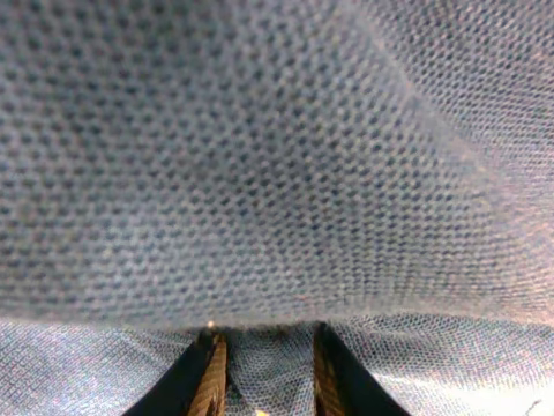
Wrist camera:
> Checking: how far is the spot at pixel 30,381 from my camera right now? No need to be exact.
Around 9 centimetres.
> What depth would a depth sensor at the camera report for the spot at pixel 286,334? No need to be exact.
It's 10 centimetres away.
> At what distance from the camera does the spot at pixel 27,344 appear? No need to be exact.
It's about 9 centimetres away.
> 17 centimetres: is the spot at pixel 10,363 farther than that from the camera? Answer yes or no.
No.
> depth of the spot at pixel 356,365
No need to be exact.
7 centimetres.
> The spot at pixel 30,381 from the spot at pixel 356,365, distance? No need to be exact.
~8 centimetres
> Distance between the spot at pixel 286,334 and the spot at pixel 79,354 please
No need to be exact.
Best guess: 5 centimetres.
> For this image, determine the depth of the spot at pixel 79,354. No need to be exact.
Its depth is about 9 centimetres.
